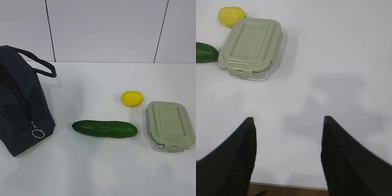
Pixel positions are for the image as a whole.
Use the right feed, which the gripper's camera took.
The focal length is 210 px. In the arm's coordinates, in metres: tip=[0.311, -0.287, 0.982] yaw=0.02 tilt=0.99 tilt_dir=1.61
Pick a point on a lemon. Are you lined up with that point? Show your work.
Lemon: at (231, 16)
Where the gripper would land if lowered straight down: (291, 184)
Offset right in the picture: about -0.133 m
Offset up in the picture: about 0.368 m
Picture right, in the arm's axes = (cos(yaw), sin(yaw)) = (cos(0.02), sin(0.02)) = (1.000, 0.020)
Picture up, in the arm's axes = (-sin(yaw), cos(yaw)) = (-0.020, 1.000)
Move = offset right * picture right + offset up * picture up = -0.133 * (1.000, 0.020) + 0.368 * (-0.020, 1.000) = (-0.140, 0.365) m
New position = tip + move = (0.311, -0.287) + (-0.140, 0.365) = (0.171, 0.078) m
Length of the move = sqrt((-0.140)^2 + 0.365^2) = 0.391 m
Lined up (within 0.02 m)? 0.391 >= 0.02, so no
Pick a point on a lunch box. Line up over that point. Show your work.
Lunch box: at (251, 49)
Where the gripper would land if lowered straight down: (291, 184)
Offset right in the picture: about -0.072 m
Offset up in the picture: about 0.236 m
Picture right, in the arm's axes = (cos(yaw), sin(yaw)) = (cos(0.02), sin(0.02)) = (1.000, 0.020)
Picture up, in the arm's axes = (-sin(yaw), cos(yaw)) = (-0.020, 1.000)
Move = offset right * picture right + offset up * picture up = -0.072 * (1.000, 0.020) + 0.236 * (-0.020, 1.000) = (-0.077, 0.235) m
New position = tip + move = (0.311, -0.287) + (-0.077, 0.235) = (0.234, -0.052) m
Length of the move = sqrt((-0.077)^2 + 0.235^2) = 0.247 m
Lined up to begin with (within 0.02 m)? 0.247 >= 0.02, so no
